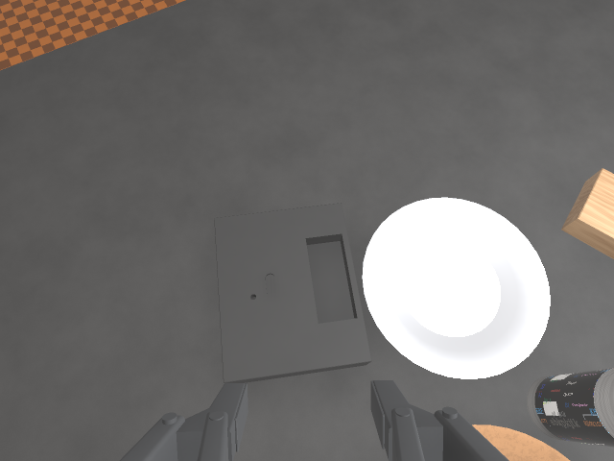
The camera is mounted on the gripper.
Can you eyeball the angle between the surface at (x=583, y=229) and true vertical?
~0°
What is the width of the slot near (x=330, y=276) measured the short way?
~0.036 metres
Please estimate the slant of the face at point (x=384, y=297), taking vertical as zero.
~63°
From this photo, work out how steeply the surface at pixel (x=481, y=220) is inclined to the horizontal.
~27°
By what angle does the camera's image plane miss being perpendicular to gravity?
~23°
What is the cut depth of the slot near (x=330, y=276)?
~0.019 metres
